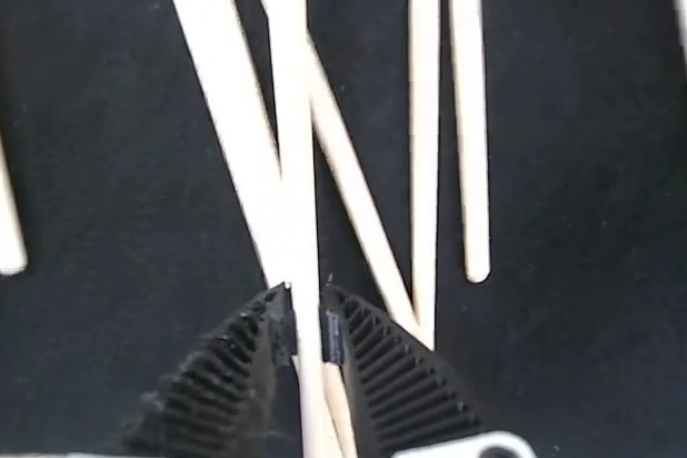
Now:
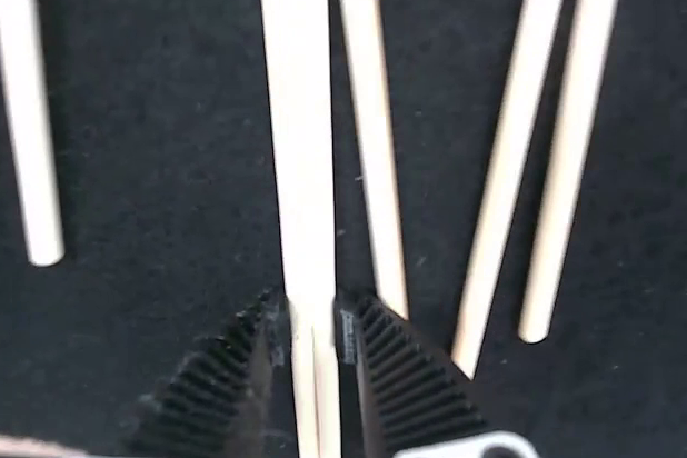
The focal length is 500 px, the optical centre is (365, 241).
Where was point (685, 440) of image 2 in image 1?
[638, 365]
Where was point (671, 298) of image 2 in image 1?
[589, 228]
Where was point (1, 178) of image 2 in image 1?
out of view
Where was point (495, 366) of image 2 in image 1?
[449, 313]
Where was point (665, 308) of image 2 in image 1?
[586, 238]
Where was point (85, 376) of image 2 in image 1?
[77, 374]
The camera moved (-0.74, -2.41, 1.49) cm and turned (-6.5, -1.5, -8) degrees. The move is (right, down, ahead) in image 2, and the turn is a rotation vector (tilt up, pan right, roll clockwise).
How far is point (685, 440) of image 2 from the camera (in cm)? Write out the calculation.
Same point in image 1: (638, 365)
Lens distortion: small
With the camera's turn undone = (638, 365) rotated by (6.5, 1.5, 8) degrees = (632, 345)
Shift in y = 345 - 440 = -95 px
Pixels from centre = 345 - 241 = 104 px
Depth = (focal length * move down - pixels from centre * move ahead) / shift = (500 * (-2.41) - 104 * 1.49) / (-95) = (-1205 - 154.96) / (-95) = -1359.96 / (-95) = 14.3 cm
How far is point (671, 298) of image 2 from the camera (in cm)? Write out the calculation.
Same point in image 1: (589, 228)
Lens distortion: small
With the camera's turn undone = (589, 228) rotated by (6.5, 1.5, 8) degrees = (610, 203)
Shift in y = 203 - 298 = -95 px
Pixels from centre = 203 - 241 = -38 px
Depth = (focal length * move down - pixels from centre * move ahead) / shift = (500 * (-2.41) - (-38) * 1.49) / (-95) = (-1205 - (-56.62)) / (-95) = -1148.38 / (-95) = 12.1 cm
